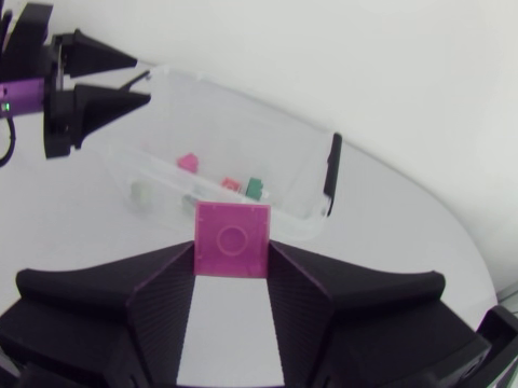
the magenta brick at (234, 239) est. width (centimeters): 2.8
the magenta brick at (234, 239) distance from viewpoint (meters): 0.090
